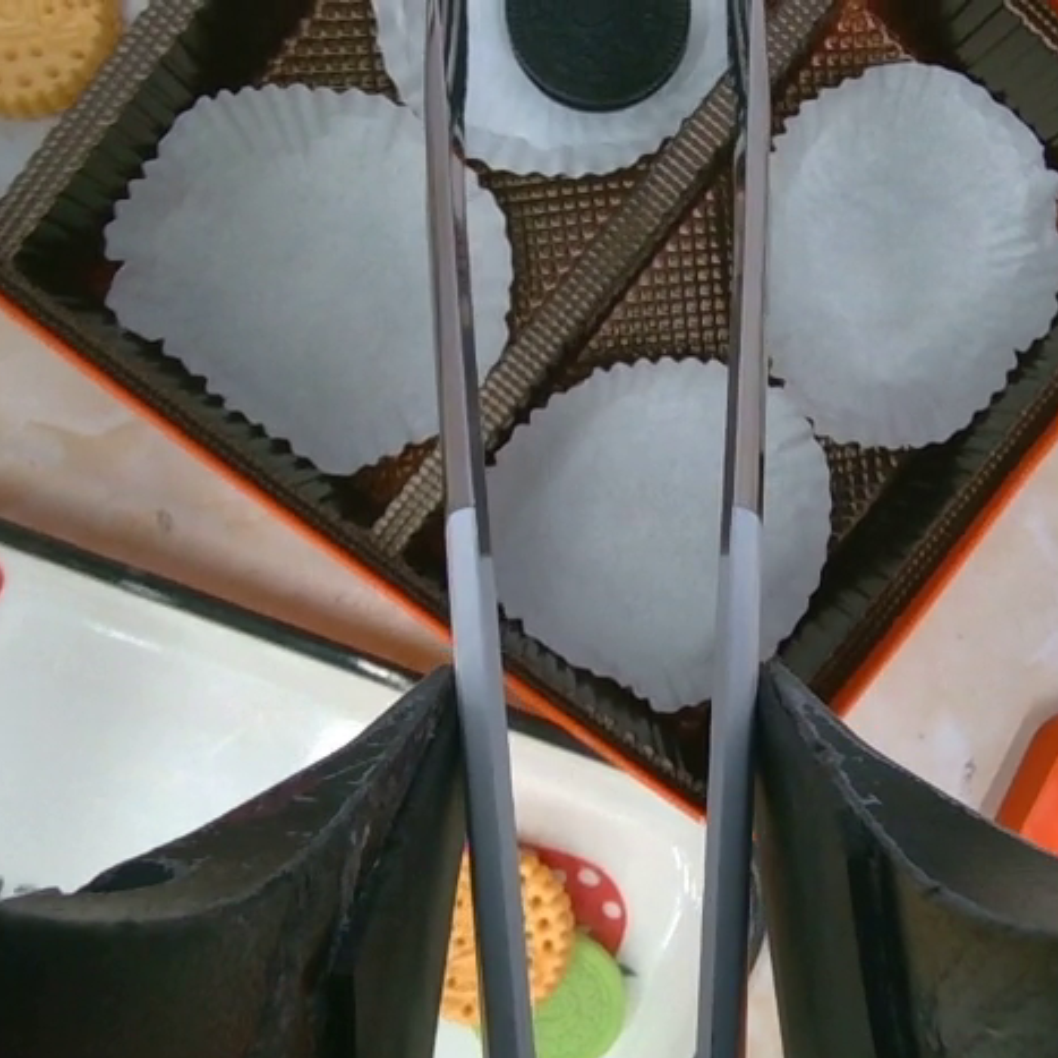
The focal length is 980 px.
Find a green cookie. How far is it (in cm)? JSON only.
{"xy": [581, 1013], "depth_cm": 27.7}
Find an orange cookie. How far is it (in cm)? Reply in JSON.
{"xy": [14, 55], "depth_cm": 23.1}
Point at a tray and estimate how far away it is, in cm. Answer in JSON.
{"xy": [621, 248], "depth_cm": 22.1}
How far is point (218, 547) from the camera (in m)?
0.265
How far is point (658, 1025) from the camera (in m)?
0.286
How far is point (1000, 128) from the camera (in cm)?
25.2
